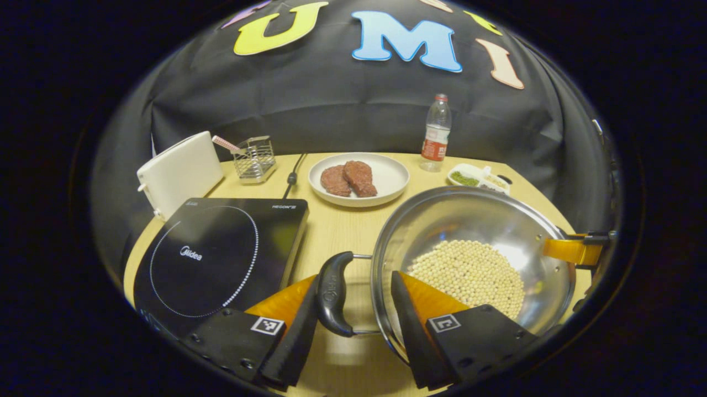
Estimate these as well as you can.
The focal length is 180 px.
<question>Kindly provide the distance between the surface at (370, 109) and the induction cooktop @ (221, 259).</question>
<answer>52.3 cm</answer>
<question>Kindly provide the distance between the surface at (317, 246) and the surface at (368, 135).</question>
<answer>41.2 cm</answer>
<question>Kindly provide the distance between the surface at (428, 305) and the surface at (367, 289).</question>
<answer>12.3 cm</answer>
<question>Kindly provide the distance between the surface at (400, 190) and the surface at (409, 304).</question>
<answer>24.3 cm</answer>
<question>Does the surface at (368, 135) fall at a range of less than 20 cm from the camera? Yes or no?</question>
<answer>No</answer>
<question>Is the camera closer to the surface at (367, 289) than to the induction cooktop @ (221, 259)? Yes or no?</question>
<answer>No</answer>
